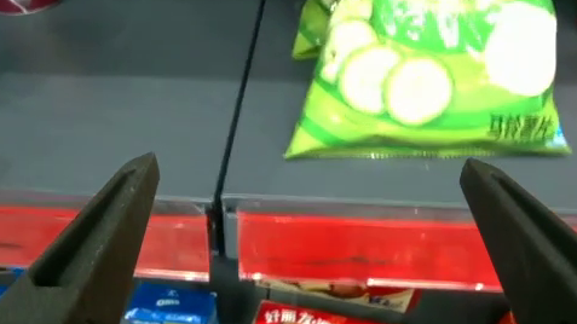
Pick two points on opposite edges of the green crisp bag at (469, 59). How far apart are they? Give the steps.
Physical span ≈ 12.2 cm
Opposite edges: (319, 59), (554, 59)
Span in pixels = 554 − 319 = 235 px
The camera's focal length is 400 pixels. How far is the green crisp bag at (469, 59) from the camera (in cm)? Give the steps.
Depth = focal length × physical span ÷ span in pixels = 400 × 12.2 ÷ 235 = 20.8 cm
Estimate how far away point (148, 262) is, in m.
0.224
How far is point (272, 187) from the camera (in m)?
0.218
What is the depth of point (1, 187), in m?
0.224
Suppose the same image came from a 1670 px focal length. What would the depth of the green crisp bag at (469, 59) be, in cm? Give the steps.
Depth = focal length × physical span ÷ span in pixels = 1670 × 12.2 ÷ 235 = 86.7 cm
